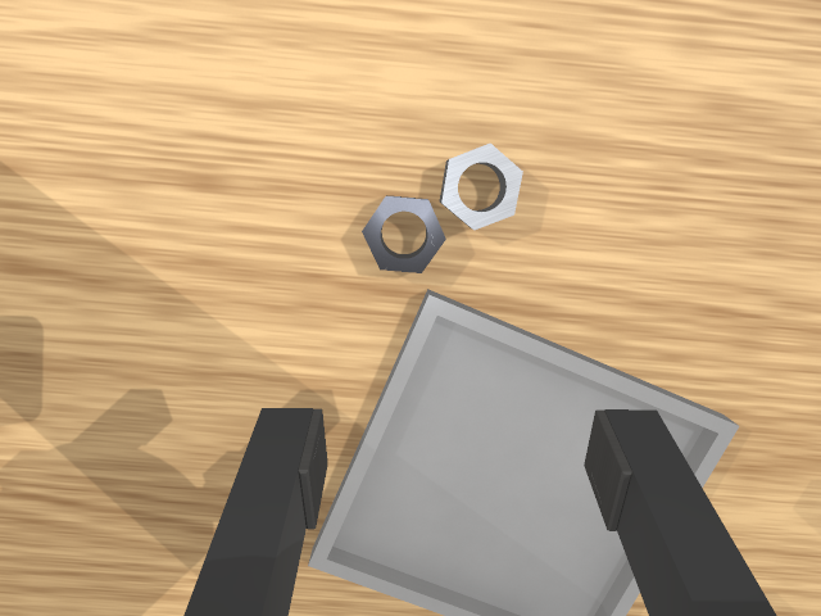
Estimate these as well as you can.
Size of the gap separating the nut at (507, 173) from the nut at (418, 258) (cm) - 0.4 centimeters
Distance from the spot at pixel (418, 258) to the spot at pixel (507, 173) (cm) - 5.2 centimeters
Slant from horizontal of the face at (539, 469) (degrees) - 0 degrees
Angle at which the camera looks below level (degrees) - 77 degrees
